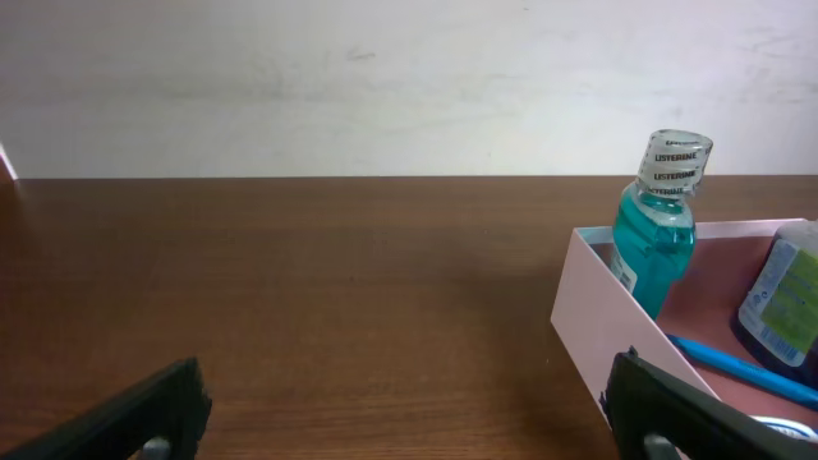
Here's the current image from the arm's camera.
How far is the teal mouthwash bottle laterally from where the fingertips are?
Right: 5.6 inches.
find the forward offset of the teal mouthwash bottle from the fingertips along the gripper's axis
~5.7 inches.
